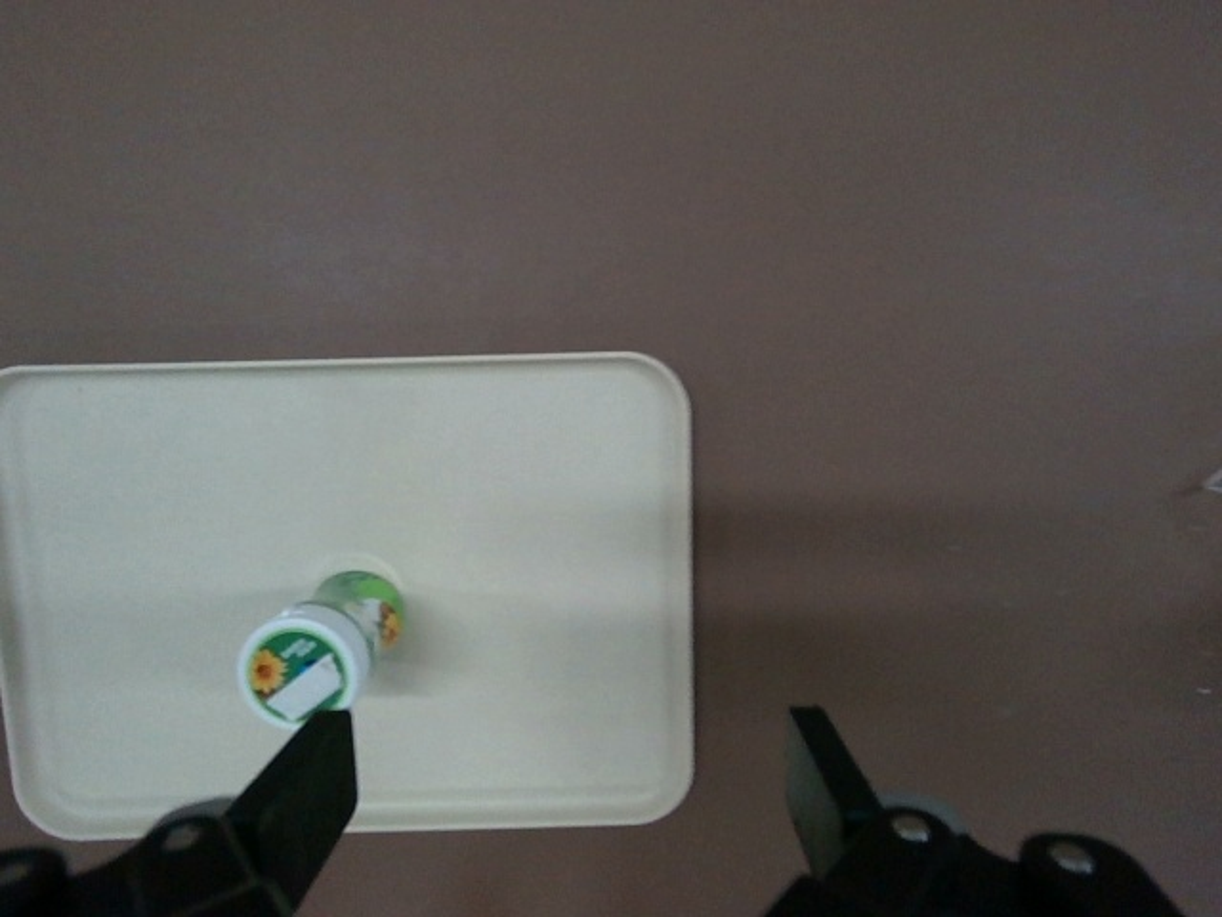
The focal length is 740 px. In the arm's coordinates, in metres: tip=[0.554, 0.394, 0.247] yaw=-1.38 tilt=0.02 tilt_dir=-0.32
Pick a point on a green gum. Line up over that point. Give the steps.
Green gum: pixel (304, 665)
Spot straight below the gripper: (600, 505)
Offset right in the image: about -0.133 m
Offset up in the image: about -0.056 m
Image right, in the arm's axes = (cos(yaw), sin(yaw)) = (cos(-1.38), sin(-1.38)) = (0.190, -0.982)
Image up, in the arm's axes = (-sin(yaw), cos(yaw)) = (0.982, 0.190)
Move = offset right * image right + offset up * image up = -0.133 * (0.190, -0.982) + (-0.056) * (0.982, 0.190) = (-0.080, 0.120) m
New position = tip + move = (0.554, 0.394) + (-0.080, 0.120) = (0.474, 0.514) m
Length of the move = sqrt((-0.080)^2 + 0.120^2) = 0.144 m
Lined up before moving (within 0.02 m)? 0.144 >= 0.02, so no
